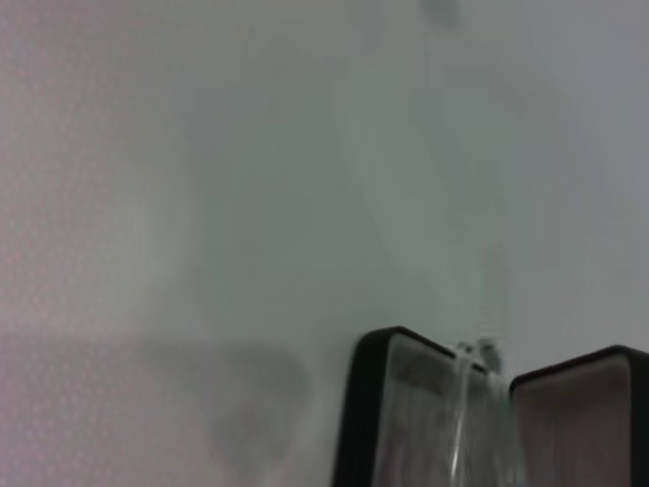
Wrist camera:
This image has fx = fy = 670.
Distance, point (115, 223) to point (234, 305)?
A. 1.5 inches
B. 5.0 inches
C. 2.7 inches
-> A.
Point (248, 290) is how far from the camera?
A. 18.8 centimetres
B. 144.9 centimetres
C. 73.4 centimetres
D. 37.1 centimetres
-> A.
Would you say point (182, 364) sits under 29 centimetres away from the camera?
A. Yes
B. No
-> A.
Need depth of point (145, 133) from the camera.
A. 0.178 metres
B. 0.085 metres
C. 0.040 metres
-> A.
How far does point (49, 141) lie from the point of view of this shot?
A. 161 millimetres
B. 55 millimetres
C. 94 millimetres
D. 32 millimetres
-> A.
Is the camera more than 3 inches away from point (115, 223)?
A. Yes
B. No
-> A.
